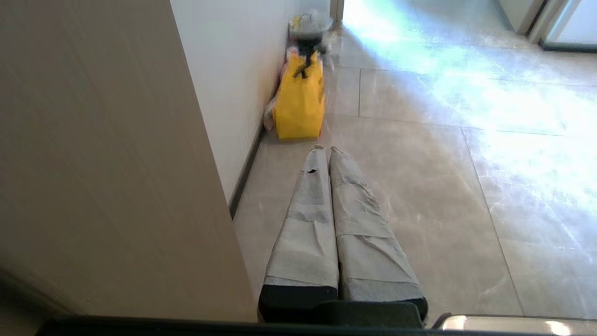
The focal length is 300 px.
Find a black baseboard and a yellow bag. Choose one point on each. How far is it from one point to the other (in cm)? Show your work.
Black baseboard: pixel (237, 195), depth ≈ 94.1 cm
Yellow bag: pixel (299, 106), depth ≈ 102.5 cm
Gap in the image plane ≈ 35.2 cm
Depth gap = 102.5 - 94.1 = 8.4 cm
Distance = √(gap in the image plane² + depth gap²) = √(35.2² + 8.4²) = 36.2 cm
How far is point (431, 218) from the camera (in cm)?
91.4
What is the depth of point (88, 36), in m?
0.14
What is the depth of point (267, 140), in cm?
115.7
